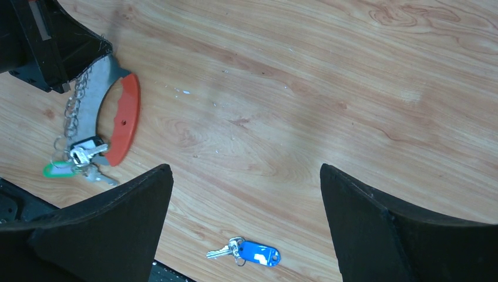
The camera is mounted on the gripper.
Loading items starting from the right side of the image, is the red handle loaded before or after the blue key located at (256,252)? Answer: After
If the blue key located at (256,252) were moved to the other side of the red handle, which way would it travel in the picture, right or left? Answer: Left
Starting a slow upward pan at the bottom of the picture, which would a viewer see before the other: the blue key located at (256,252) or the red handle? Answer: The blue key
